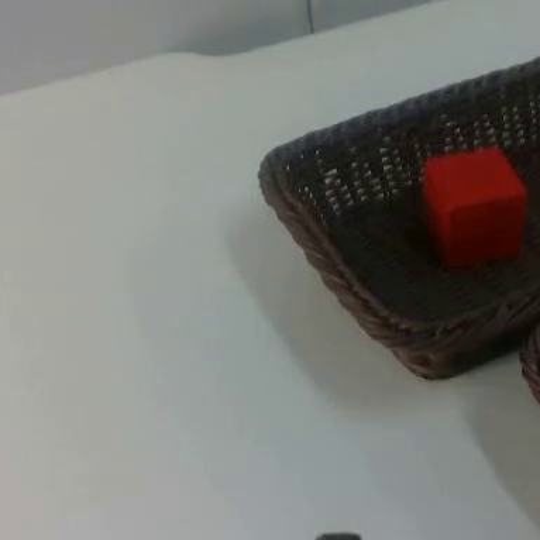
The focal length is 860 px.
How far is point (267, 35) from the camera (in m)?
0.771
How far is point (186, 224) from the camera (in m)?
0.595
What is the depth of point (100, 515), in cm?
44.6
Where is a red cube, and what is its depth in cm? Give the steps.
Pixel: (474, 193)
Edges: (469, 153), (485, 261)
Apparent size = √((485 - 469)² + (261 - 153)²) = 109 px
Actual size ≈ 6.7 cm
Distance from the camera = focal length × actual size / apparent size = 860 × 6.7 / 109 = 52.9 cm
